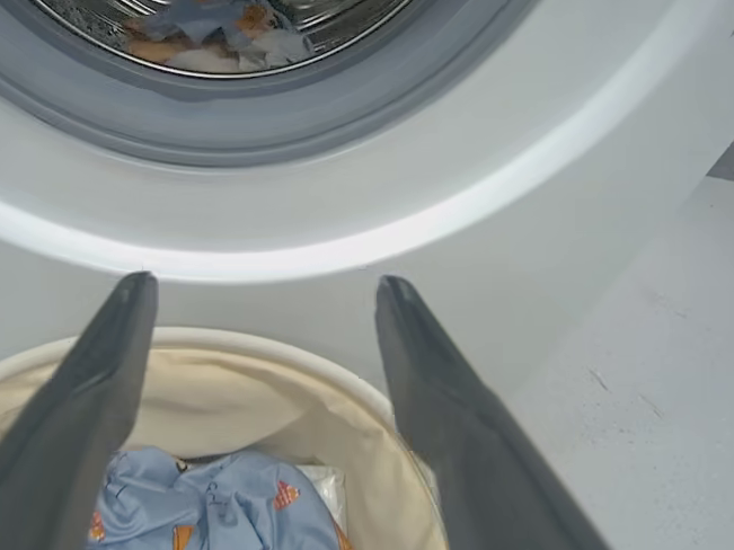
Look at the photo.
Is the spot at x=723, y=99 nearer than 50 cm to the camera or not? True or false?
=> true
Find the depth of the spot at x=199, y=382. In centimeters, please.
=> 36.5
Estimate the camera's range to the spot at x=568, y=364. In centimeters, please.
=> 71.1
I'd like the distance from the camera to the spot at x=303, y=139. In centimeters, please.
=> 29.8
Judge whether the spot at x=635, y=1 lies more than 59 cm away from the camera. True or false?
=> false
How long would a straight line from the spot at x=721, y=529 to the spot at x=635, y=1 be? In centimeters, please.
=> 56.6
